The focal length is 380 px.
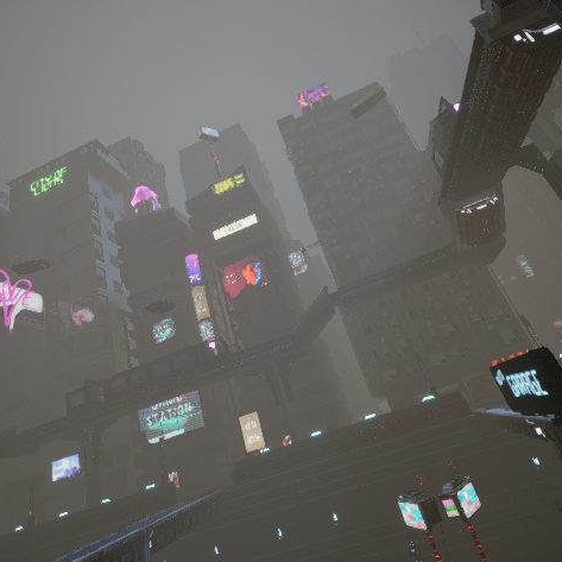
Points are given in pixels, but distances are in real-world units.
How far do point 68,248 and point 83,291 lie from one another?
10.6 metres

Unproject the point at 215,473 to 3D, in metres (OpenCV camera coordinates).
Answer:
(-8.51, 24.62, 50.66)

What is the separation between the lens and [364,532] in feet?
116

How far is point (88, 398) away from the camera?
44.1 meters

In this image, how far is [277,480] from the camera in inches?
1511

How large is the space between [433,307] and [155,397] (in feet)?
119

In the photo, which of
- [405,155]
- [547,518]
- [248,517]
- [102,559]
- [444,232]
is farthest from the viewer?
[405,155]

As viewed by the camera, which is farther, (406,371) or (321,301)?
(406,371)

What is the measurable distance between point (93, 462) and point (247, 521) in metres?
22.4

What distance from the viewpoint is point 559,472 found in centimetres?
3303

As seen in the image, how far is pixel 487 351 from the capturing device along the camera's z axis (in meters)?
45.5

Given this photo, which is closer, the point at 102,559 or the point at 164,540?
the point at 102,559

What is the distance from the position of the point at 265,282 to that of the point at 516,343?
3200 centimetres

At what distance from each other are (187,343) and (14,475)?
3677 cm

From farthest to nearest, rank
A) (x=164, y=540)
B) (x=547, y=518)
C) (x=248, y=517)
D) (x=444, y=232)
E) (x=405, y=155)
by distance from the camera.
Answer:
1. (x=405, y=155)
2. (x=444, y=232)
3. (x=248, y=517)
4. (x=547, y=518)
5. (x=164, y=540)

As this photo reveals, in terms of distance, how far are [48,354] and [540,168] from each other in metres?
76.8

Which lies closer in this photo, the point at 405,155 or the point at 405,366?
the point at 405,366

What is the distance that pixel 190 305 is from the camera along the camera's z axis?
64831 millimetres

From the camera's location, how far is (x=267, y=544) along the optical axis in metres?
37.3

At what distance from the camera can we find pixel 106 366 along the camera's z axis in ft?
216

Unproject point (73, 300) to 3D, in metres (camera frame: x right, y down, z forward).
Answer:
(-39.27, 3.35, 71.02)

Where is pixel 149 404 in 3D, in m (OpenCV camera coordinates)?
(-16.66, 15.35, 48.55)

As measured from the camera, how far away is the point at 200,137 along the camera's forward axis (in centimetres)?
6845
